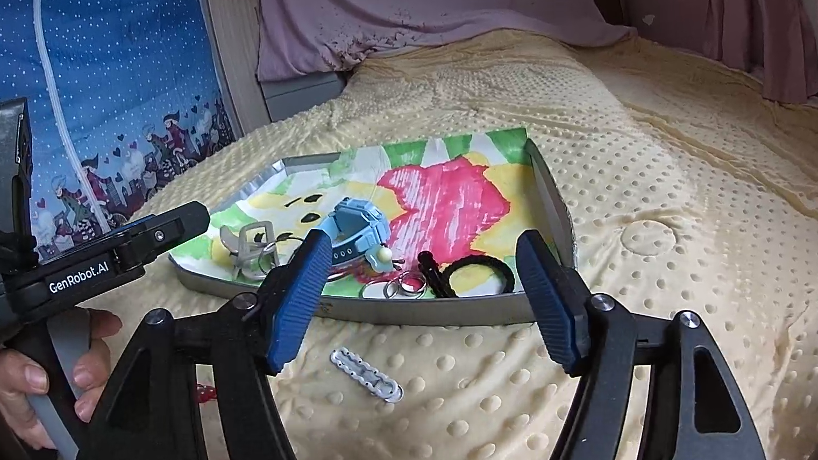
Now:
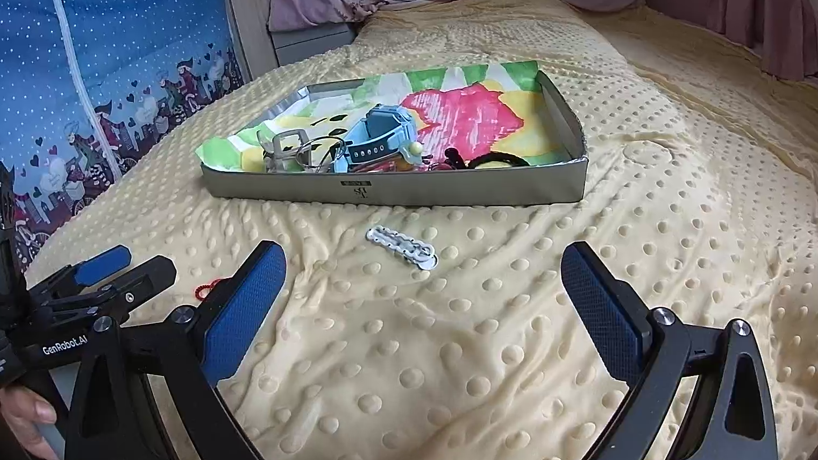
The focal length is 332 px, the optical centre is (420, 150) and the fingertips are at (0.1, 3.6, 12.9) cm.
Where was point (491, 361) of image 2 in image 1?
out of view
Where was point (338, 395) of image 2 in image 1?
out of view
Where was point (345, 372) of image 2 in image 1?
out of view
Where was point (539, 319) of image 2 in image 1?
out of view
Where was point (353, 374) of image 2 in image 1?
out of view
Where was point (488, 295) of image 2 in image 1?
[451, 441]
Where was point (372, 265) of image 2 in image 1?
[335, 394]
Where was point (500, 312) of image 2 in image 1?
out of view
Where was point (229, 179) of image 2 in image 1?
[195, 279]
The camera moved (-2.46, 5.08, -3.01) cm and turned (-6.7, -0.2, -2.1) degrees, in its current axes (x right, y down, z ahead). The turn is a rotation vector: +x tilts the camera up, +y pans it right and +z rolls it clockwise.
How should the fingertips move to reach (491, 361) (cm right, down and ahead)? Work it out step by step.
In image 1: out of view, so can't triangulate
Depth ≈ 12.5 cm
Right of the camera ≈ 3.2 cm
Down from the camera ≈ 9.6 cm
From the fingertips = (right, down, depth) - fingertips = (3.2, 9.6, 12.5) - (0.1, 3.6, 12.9) = (3.1, 6.0, -0.4) cm
Between the fingers? no
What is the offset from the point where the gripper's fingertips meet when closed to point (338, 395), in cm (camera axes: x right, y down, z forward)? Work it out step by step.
In image 1: out of view, so can't triangulate
Depth ≈ 11.4 cm
Right of the camera ≈ -3.6 cm
Down from the camera ≈ 10.9 cm
From the fingertips = (right, down, depth) - fingertips = (-3.6, 10.9, 11.4) - (0.1, 3.6, 12.9) = (-3.7, 7.3, -1.5) cm
Between the fingers? no
